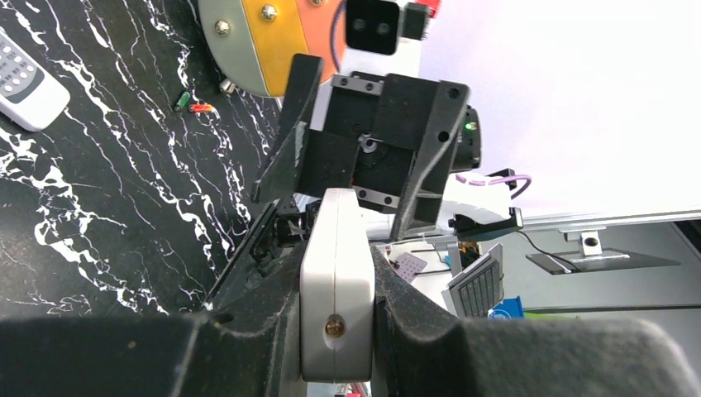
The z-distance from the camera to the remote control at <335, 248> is 10.2 centimeters.
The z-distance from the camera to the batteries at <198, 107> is 53.0 centimeters.
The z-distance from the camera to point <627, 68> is 66.6 centimeters.
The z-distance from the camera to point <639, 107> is 70.4 centimeters.
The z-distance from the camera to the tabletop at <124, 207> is 40.2 centimeters.
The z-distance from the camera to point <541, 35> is 65.9 centimeters.
